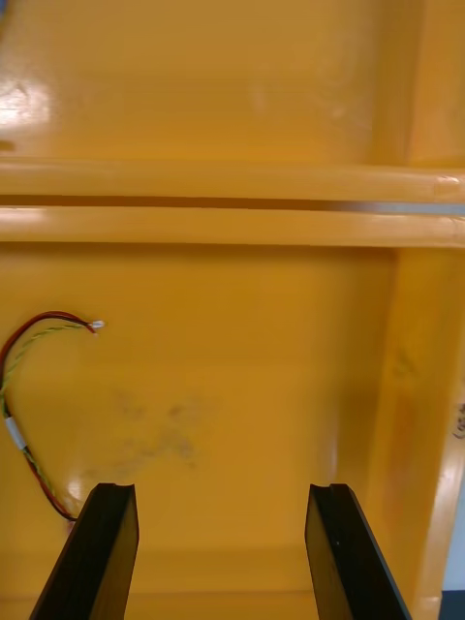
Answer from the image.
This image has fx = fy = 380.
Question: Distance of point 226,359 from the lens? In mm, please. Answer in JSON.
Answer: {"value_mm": 247}

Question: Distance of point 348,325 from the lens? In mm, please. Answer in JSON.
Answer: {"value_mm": 245}

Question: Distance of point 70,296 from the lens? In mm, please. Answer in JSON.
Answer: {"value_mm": 233}

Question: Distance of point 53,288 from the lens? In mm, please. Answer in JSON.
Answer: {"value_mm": 231}

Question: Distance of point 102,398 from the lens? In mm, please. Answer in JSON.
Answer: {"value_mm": 249}

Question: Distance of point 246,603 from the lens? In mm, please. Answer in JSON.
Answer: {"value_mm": 286}

